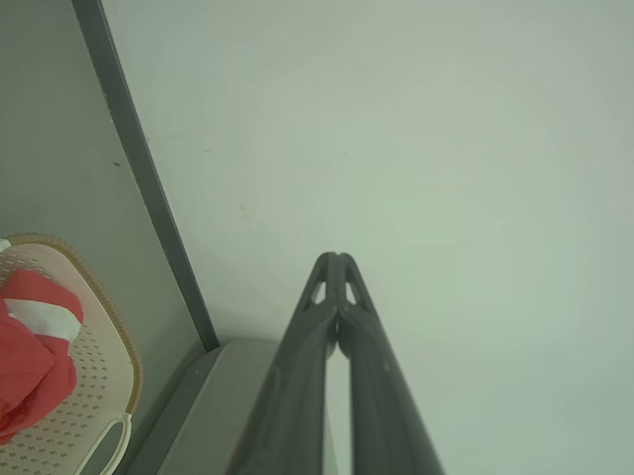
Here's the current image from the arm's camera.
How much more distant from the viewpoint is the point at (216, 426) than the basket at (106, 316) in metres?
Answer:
0.18
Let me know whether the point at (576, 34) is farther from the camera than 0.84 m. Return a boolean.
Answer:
False
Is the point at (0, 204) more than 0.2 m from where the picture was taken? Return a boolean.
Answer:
True
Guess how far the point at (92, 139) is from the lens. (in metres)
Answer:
0.57
